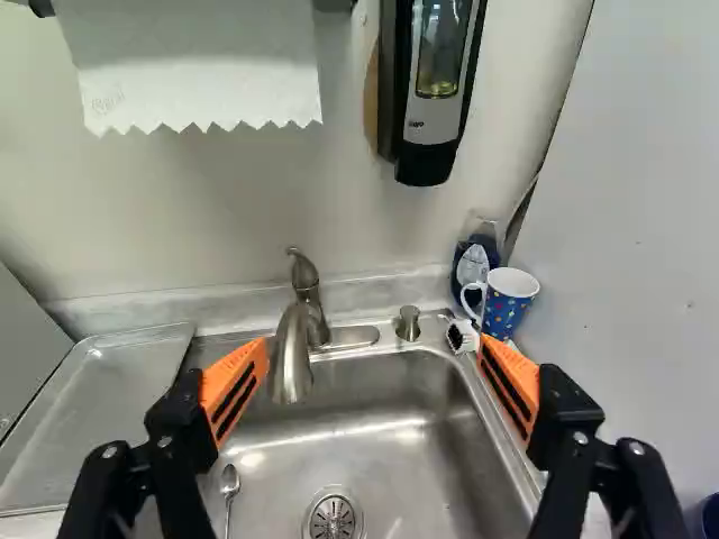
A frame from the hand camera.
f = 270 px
**Question:** How far is the surface at (154, 60) from where the picture was taken?
**Answer:** 21.3 cm

**Question:** how far is the metal faucet at (296, 341) from the surface at (229, 45) in real life
**Answer:** 28.7 cm

**Question:** Tell me how far into the scene the metal faucet at (296, 341) sits, measured from the camera.
**Answer:** 31.6 cm

**Question:** What's the distance to the surface at (284, 510) from the camera position?
**Answer:** 51.6 cm

**Question:** What depth would a depth sensor at the camera report for the surface at (603, 249)?
**Answer:** 36.4 cm

**Question:** Would the surface at (153, 438) be more than 6 cm from the camera in this shot?
**Answer:** yes

**Question:** distance from camera to the surface at (229, 45)?
**Answer:** 22.0 cm

